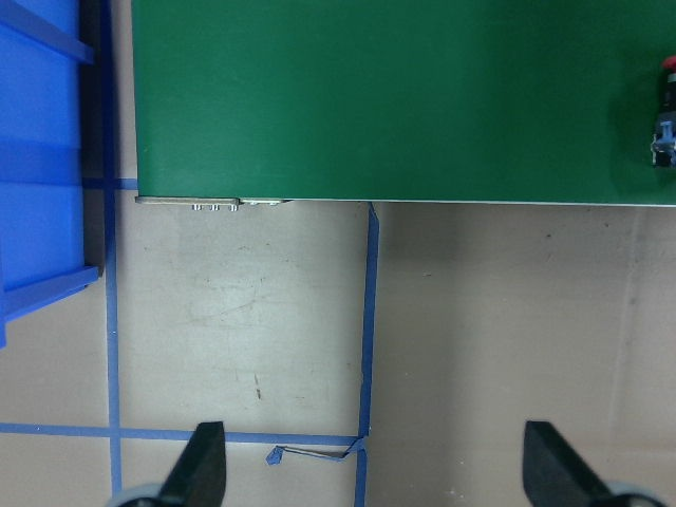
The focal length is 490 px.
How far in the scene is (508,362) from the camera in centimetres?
46.4

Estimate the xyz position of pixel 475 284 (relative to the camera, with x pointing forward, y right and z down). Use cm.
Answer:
(45.4, 12.5, 2.7)

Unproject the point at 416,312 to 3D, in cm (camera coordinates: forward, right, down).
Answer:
(45.8, 7.1, 5.3)

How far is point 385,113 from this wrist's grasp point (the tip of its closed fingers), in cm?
26.2

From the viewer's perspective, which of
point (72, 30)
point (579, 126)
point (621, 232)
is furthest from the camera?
point (621, 232)

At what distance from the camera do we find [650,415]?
472 millimetres

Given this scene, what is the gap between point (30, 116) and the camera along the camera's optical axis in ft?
1.167

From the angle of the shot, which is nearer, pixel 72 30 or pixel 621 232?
pixel 72 30

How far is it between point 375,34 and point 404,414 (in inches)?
13.24

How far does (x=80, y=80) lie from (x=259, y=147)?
192 mm

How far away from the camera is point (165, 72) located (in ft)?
1.182

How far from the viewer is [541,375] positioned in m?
0.466

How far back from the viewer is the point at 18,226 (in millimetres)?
348

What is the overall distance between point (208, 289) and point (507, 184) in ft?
0.907

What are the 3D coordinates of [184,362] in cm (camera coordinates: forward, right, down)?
(46.5, -14.8, 10.2)

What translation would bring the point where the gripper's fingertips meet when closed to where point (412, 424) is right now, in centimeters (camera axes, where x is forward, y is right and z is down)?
(31.2, 5.7, 10.5)

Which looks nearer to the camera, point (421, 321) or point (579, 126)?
point (579, 126)

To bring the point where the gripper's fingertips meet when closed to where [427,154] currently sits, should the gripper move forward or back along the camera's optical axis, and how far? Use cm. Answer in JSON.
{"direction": "forward", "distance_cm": 20.7}

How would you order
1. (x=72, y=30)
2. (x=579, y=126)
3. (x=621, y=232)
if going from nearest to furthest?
(x=579, y=126), (x=72, y=30), (x=621, y=232)

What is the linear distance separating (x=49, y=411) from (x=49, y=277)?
6.42 inches

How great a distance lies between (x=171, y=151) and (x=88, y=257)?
6.10 inches

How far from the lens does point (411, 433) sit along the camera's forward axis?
474 mm

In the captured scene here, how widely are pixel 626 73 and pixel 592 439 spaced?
0.336m

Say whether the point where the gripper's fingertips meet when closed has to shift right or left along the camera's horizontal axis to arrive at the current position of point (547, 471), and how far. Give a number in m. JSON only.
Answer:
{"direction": "right", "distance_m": 0.042}

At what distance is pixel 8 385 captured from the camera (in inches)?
18.38

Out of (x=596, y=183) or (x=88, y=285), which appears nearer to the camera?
(x=596, y=183)

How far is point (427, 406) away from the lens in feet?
1.543
